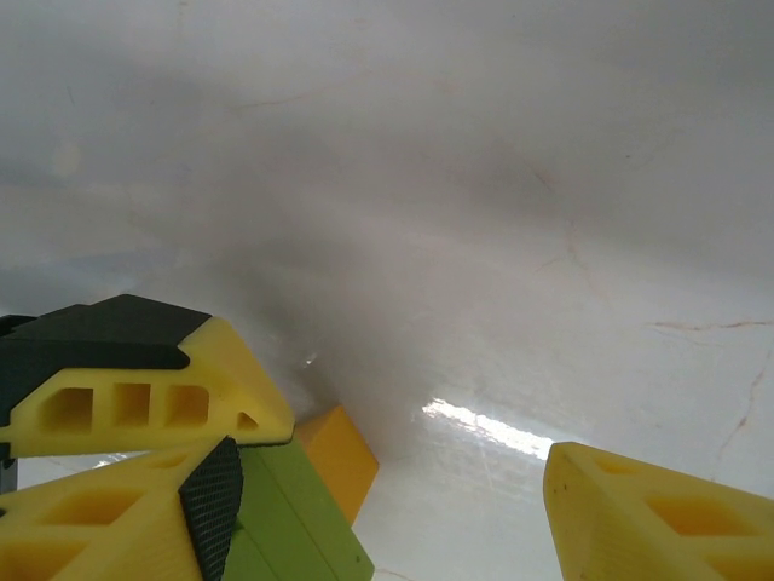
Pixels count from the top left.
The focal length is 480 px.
Query: Does the green brick seen at (288, 465) need to move down or up in the image so that it reaches the lime-green brick seen at (240, 563)?
Result: down
Query: To place the lime-green brick seen at (240, 563) at the horizontal centre of the image, should we move it left or right?
Result: right
Query: Should the gripper move to the right or to the left in order to line up with the green brick seen at (288, 465)?
Result: left
